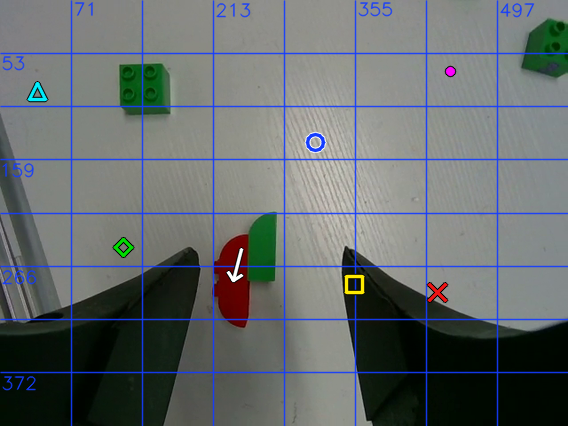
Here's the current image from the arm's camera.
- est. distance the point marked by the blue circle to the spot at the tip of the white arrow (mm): 123
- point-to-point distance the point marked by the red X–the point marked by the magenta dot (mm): 179
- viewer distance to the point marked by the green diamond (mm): 266
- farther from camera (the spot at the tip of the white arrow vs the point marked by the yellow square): spot at the tip of the white arrow
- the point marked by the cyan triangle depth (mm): 268
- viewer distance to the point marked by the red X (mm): 273
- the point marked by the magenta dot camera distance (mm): 280
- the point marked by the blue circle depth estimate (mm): 274
